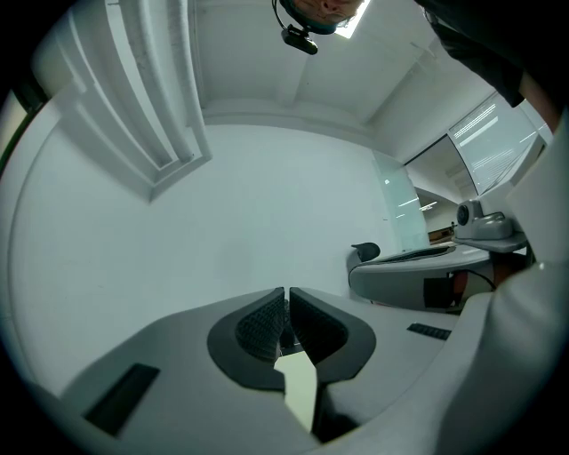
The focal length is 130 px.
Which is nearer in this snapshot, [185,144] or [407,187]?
[185,144]

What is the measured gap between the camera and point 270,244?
1.007 meters

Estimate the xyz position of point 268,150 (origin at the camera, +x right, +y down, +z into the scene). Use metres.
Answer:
(-0.203, -0.745, 1.236)

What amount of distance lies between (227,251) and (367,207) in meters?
1.430

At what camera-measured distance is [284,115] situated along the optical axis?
4.832 feet

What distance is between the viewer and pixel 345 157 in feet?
4.836

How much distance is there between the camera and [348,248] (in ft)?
3.791

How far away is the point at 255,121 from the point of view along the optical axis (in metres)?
1.330

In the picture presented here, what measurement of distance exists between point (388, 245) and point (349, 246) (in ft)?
1.818

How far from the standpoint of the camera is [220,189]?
1.025m

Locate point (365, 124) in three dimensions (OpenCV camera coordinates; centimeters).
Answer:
(140.8, -182.6, 190.7)

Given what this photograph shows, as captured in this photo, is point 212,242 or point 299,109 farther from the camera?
point 299,109

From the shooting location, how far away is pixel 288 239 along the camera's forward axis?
3.445 feet

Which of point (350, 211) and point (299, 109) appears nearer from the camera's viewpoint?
point (350, 211)

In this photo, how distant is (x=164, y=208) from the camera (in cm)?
86.9

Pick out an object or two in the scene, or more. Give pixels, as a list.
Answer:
- pale sheet (300, 391)

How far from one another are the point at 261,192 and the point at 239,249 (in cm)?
49.9

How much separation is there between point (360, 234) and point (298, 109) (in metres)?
1.872
